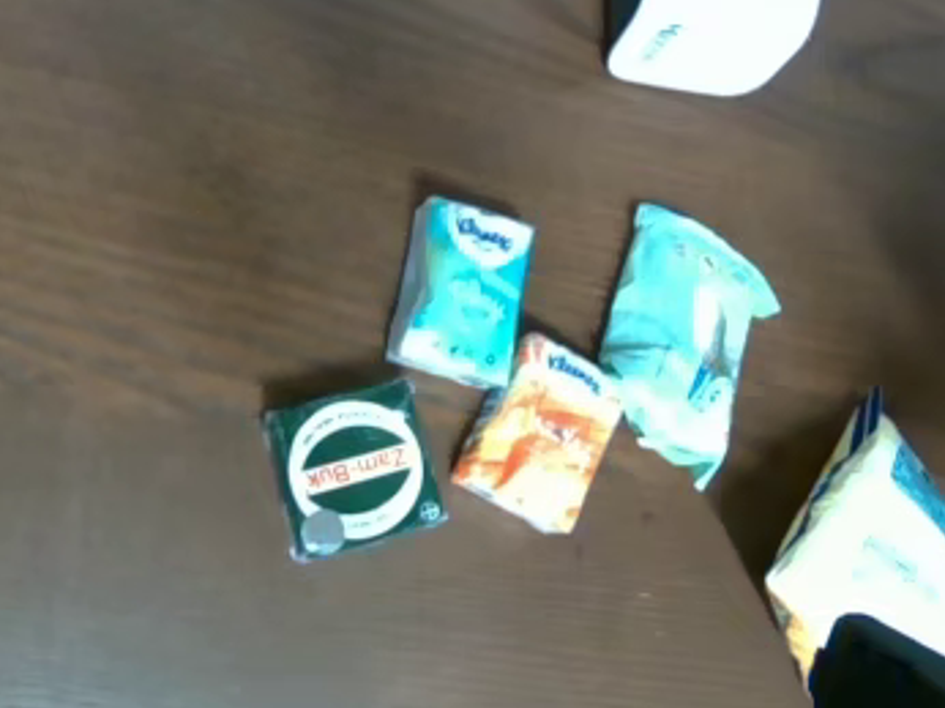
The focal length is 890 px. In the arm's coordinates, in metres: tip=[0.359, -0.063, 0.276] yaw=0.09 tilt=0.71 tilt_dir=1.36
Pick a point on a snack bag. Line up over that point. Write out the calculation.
Snack bag: at (544, 430)
Spot straight below the gripper: (205, 582)
Offset right in the picture: about 0.135 m
Offset up in the picture: about 0.063 m
Picture right, in the arm's axes = (cos(yaw), sin(yaw)) = (cos(0.09), sin(0.09)) = (0.996, 0.090)
Picture up, in the arm's axes = (-sin(yaw), cos(yaw)) = (-0.090, 0.996)
Move = offset right * picture right + offset up * picture up = 0.135 * (0.996, 0.090) + 0.063 * (-0.090, 0.996) = (0.129, 0.075) m
New position = tip + move = (0.359, -0.063) + (0.129, 0.075) = (0.488, 0.012) m
Length of the move = sqrt(0.129^2 + 0.075^2) = 0.149 m
Lined up before the move (within 0.02 m)? 0.149 >= 0.02, so no
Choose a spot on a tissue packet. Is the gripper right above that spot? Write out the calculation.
Tissue packet: at (689, 296)
Spot straight below the gripper: (205, 582)
Offset right in the picture: about 0.206 m
Offset up in the picture: about 0.126 m
Picture right, in the arm's axes = (cos(yaw), sin(yaw)) = (cos(0.09), sin(0.09)) = (0.996, 0.090)
Picture up, in the arm's axes = (-sin(yaw), cos(yaw)) = (-0.090, 0.996)
Move = offset right * picture right + offset up * picture up = 0.206 * (0.996, 0.090) + 0.126 * (-0.090, 0.996) = (0.194, 0.144) m
New position = tip + move = (0.359, -0.063) + (0.194, 0.144) = (0.553, 0.081) m
Length of the move = sqrt(0.194^2 + 0.144^2) = 0.242 m
Lined up (within 0.02 m)? 0.242 >= 0.02, so no
